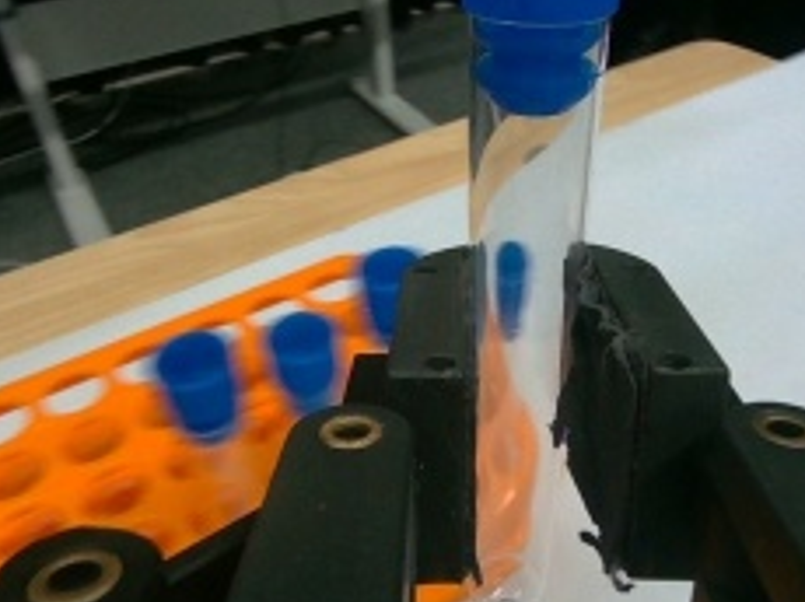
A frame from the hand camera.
Say right or left: which way should the blue cap @ x=197, y=376 move to be centred horizontally in this photo?
right
Is the blue cap @ x=197, y=376 too wide relative to a 24 millimeters gripper opening?
nope
